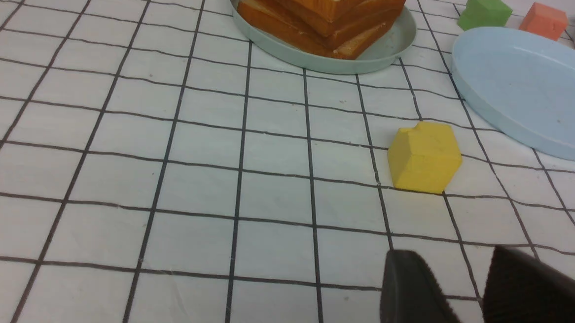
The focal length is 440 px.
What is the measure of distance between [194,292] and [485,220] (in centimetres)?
20.1

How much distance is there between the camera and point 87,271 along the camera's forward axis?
22.3 centimetres

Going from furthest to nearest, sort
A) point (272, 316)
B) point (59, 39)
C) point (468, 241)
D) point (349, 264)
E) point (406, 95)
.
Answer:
1. point (406, 95)
2. point (59, 39)
3. point (468, 241)
4. point (349, 264)
5. point (272, 316)

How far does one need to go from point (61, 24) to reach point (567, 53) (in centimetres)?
48.6

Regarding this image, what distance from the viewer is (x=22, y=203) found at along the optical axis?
24.3 cm

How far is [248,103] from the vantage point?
0.342 metres

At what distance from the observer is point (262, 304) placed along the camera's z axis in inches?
9.03

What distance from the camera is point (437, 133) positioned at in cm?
30.4

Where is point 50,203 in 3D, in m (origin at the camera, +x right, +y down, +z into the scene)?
(-0.132, 0.023, 0.247)

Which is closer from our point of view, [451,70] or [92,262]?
[92,262]

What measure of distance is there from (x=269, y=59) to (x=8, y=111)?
0.201 metres

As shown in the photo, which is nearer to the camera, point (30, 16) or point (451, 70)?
point (30, 16)

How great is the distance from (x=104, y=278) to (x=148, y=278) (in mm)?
21

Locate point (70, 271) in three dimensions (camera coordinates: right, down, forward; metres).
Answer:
(-0.109, 0.055, 0.222)

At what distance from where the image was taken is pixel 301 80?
0.379 m

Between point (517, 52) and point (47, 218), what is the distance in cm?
46.6

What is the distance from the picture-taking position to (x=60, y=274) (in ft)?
0.720

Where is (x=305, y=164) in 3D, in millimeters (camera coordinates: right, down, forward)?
(13, 2, 308)

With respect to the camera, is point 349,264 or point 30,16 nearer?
point 349,264

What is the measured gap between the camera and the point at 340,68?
388 mm

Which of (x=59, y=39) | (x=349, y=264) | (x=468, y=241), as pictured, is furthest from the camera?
(x=59, y=39)

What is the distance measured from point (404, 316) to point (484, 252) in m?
0.222

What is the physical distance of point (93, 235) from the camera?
238 millimetres
